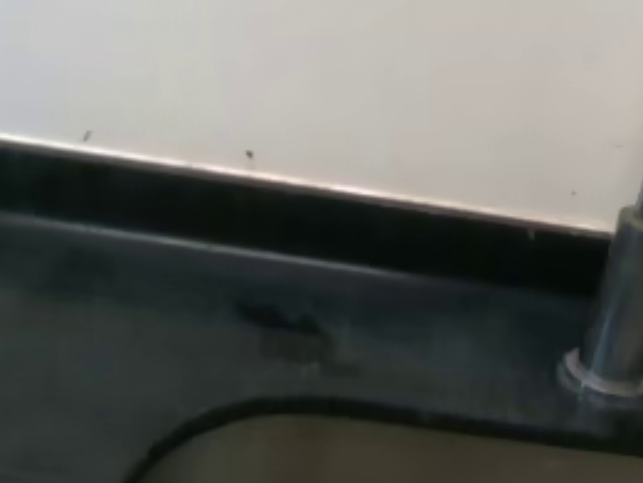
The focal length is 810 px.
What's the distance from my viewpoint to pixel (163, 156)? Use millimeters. About 539 mm.
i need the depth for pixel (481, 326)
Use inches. About 18.8 in.
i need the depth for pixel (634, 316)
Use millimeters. About 417 mm.
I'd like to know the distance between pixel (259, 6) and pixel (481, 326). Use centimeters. About 23.5 cm.
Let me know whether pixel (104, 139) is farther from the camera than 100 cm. No.
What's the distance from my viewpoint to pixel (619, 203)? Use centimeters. About 52.2 cm.
